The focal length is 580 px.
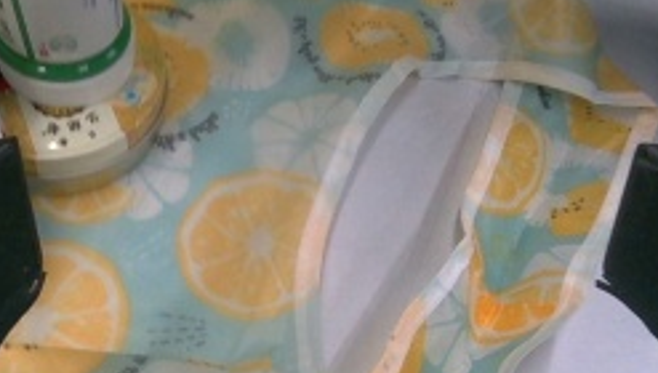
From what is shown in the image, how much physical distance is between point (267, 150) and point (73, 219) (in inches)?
2.70

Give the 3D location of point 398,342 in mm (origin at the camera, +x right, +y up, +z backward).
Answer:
(21, -48, -177)

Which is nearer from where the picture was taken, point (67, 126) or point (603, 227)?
point (67, 126)

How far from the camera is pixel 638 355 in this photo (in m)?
0.21

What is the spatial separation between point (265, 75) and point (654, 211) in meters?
0.16

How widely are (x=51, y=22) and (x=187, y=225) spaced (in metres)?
0.07

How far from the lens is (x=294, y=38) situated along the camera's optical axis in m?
0.23

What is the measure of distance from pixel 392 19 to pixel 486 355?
0.14m

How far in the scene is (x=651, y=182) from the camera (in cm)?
8.2

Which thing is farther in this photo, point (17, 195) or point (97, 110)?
point (97, 110)

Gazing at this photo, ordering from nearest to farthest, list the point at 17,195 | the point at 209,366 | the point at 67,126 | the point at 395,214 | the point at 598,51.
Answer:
the point at 17,195 < the point at 209,366 < the point at 67,126 < the point at 395,214 < the point at 598,51

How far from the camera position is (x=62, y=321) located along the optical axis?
15.7 centimetres

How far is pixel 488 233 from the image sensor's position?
209 millimetres

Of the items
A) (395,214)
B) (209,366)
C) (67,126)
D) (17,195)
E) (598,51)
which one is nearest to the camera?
(17,195)

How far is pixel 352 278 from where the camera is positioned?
0.622 ft

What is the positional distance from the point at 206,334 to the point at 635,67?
23.9 centimetres

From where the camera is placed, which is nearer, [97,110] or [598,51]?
[97,110]

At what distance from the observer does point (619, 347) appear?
0.680ft

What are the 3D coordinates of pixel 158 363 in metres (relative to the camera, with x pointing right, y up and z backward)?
(-0.042, -0.043, -0.137)

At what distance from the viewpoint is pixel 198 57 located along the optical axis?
0.22 metres

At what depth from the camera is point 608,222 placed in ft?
0.69

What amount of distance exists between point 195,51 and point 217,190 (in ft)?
0.20

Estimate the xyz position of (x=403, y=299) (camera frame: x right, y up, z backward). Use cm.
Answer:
(2.4, -3.7, -19.1)
